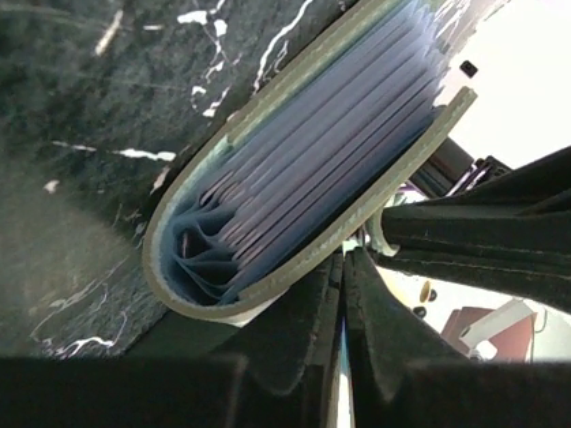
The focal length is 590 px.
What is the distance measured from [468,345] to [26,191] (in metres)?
1.150

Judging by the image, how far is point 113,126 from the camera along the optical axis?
70 millimetres

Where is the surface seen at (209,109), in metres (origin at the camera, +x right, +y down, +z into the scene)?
(-0.011, -0.016, 0.090)

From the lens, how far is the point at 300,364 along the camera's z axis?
0.074 meters

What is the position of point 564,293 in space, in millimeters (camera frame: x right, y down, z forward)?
(62, 18, 127)

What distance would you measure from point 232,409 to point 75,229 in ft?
0.187

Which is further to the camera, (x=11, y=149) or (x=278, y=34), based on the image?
(x=278, y=34)

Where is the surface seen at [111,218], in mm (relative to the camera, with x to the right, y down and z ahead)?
(-26, 1, 92)

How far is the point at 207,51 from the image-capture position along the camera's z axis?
74 mm

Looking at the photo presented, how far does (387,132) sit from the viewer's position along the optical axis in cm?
11.8

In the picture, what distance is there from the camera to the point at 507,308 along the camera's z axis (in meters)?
1.055

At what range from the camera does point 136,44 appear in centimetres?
6.0

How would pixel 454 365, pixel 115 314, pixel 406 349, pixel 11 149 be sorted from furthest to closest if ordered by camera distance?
pixel 115 314 > pixel 406 349 > pixel 11 149 > pixel 454 365

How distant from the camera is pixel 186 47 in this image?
0.226ft

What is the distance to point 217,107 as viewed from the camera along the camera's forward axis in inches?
3.62

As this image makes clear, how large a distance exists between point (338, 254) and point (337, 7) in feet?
0.173

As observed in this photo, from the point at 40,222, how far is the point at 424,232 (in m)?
0.090

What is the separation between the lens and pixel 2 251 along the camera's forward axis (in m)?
0.072

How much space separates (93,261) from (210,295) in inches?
0.87

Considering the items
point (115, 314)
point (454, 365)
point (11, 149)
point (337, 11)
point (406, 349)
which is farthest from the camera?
point (115, 314)

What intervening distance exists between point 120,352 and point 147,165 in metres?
0.111

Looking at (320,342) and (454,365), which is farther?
(320,342)
